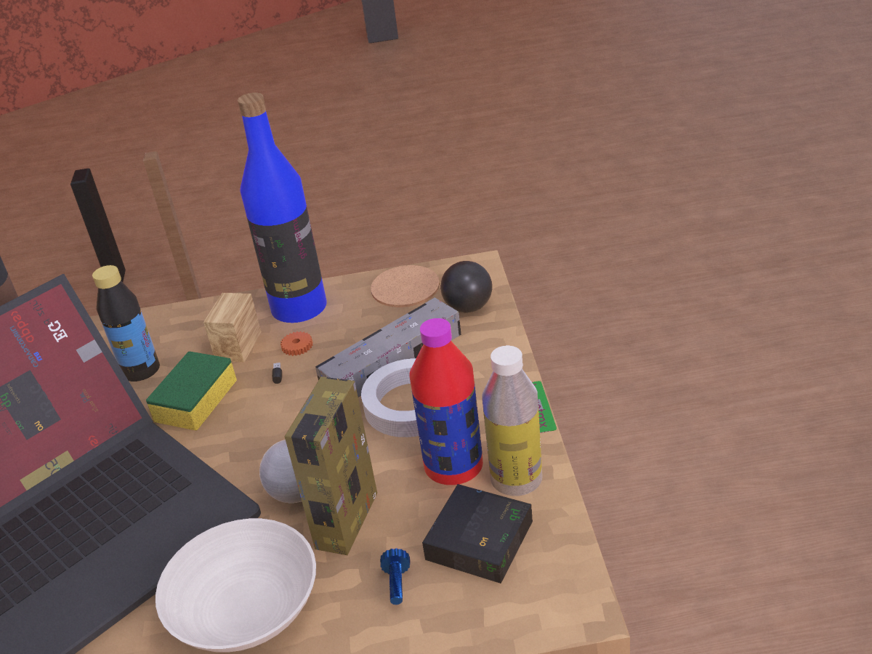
**between the box at pixel (x=478, y=533) and the bottle at pixel (x=279, y=221) which is further from camera**
The bottle is the farther one.

**Along the viewing direction, how far away is the surface at (x=650, y=579)?**
Looks like 1.82 m.

**What distance is the coaster at pixel (x=405, y=285) from the camera at?**
I'd say 1.36 m.

**distance from the surface at (x=630, y=535) to the plug at pixel (x=277, y=373)?**
Looks like 0.95 m.

**the depth at the plug at pixel (x=277, y=373)?**
It's roughly 1.22 m from the lens.

**Need depth of the surface at (x=90, y=541) from the camera.**
Looks like 1.03 m.

**What distance separates the surface at (x=836, y=166) from the box at pixel (x=478, y=533)?**
Looks like 2.33 m.

**how far between the coaster at pixel (x=405, y=285) and the bottle at pixel (x=279, y=221)**
About 0.21 m.

